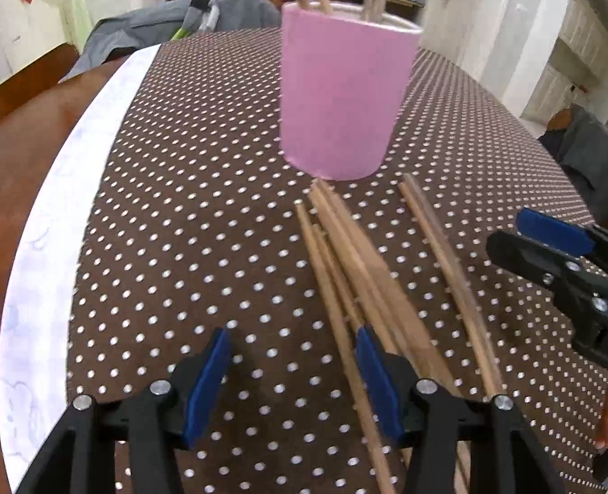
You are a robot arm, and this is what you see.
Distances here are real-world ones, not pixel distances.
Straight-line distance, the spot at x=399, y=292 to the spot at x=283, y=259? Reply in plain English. They're about 6.1 cm apart.
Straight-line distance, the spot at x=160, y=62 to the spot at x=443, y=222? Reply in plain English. They're about 40.5 cm apart.
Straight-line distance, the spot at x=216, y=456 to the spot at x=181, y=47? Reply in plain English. They're about 50.7 cm apart.
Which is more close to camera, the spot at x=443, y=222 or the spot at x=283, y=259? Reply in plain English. Should be the spot at x=283, y=259.
